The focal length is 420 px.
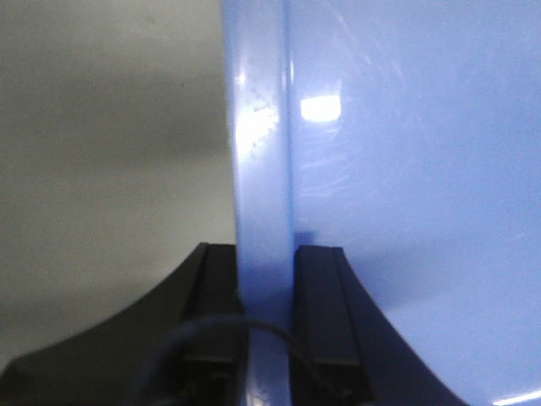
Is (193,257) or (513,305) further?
(513,305)

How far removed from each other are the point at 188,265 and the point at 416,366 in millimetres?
51

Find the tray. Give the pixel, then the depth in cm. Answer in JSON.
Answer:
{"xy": [405, 170], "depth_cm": 12.3}

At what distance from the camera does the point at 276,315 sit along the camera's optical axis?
9.6cm

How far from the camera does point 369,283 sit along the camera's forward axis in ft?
0.452

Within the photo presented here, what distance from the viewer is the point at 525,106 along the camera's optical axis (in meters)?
0.133

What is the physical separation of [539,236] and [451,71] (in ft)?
0.204

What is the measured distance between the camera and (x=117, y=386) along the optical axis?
5.4 centimetres

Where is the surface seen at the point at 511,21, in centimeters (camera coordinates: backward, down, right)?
(-13.0, -5.0, 7.8)

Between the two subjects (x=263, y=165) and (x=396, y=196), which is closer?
(x=263, y=165)

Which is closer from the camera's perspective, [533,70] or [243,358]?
[243,358]

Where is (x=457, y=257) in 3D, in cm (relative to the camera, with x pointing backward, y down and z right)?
(-13.2, 2.3, 6.2)

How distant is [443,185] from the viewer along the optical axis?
0.126 metres

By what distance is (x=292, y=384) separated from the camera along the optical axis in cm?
8.7

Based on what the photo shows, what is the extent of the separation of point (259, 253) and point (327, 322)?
0.023 m

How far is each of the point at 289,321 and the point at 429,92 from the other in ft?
0.249

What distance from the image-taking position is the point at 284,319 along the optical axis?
9.7 centimetres

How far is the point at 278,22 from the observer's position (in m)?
0.085
